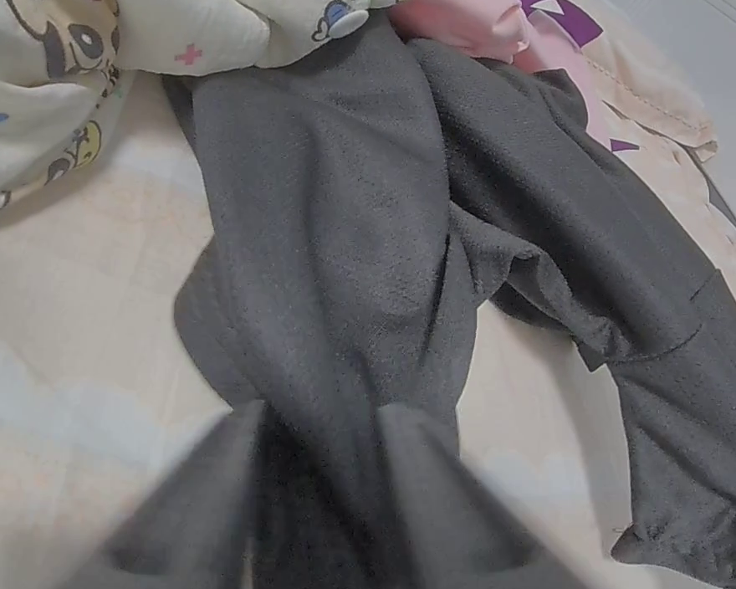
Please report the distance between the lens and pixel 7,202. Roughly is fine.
About 8cm
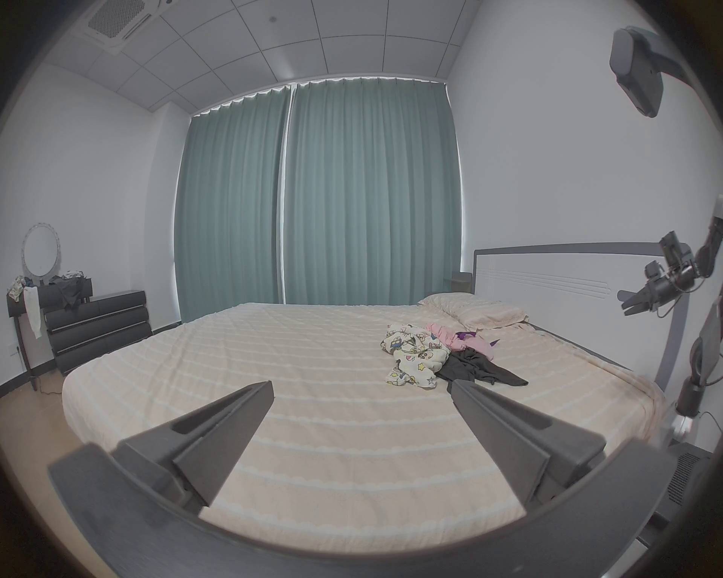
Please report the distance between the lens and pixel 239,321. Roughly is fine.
About 107cm
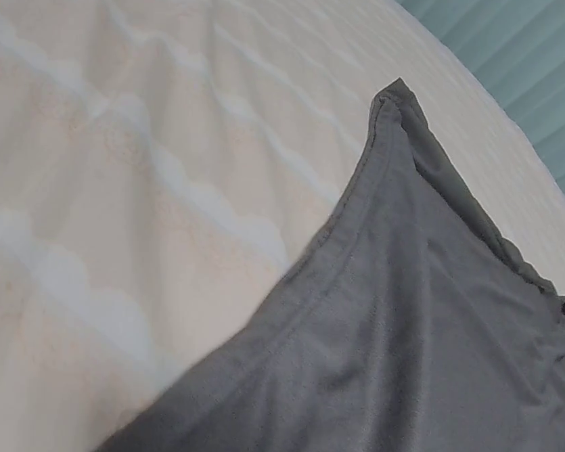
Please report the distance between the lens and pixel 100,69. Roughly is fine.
About 17cm
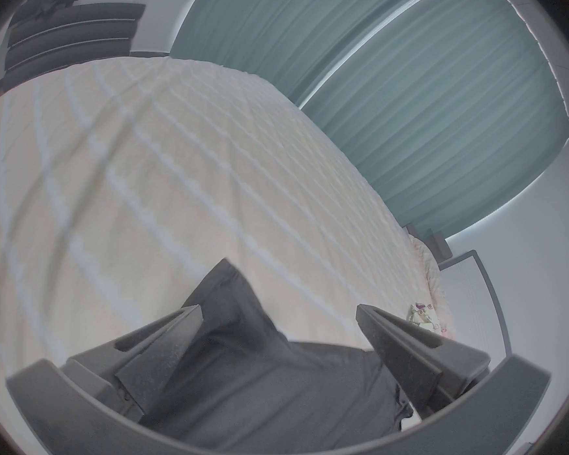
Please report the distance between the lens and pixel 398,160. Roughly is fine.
About 113cm
